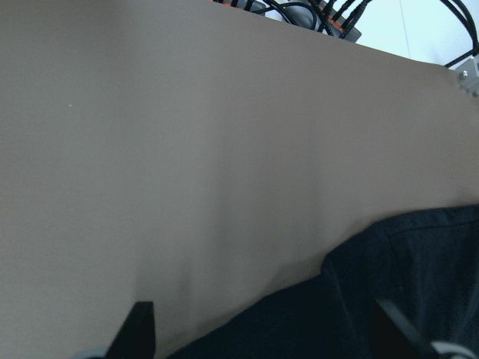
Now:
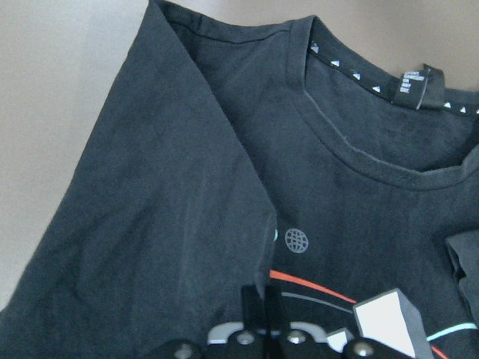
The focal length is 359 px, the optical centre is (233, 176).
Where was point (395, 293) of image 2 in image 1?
out of view
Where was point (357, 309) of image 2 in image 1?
out of view
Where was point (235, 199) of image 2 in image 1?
out of view
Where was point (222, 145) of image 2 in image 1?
out of view
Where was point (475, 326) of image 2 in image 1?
out of view
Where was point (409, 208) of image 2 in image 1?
out of view
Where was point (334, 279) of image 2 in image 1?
out of view
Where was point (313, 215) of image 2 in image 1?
out of view
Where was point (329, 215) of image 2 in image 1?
out of view
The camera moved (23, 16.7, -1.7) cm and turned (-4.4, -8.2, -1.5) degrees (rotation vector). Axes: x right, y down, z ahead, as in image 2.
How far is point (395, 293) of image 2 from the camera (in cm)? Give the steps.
Match in image 1: out of view, so can't triangulate
Depth ≈ 23.7 cm
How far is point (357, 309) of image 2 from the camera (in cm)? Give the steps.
Match in image 1: out of view, so can't triangulate
Depth ≈ 23.3 cm
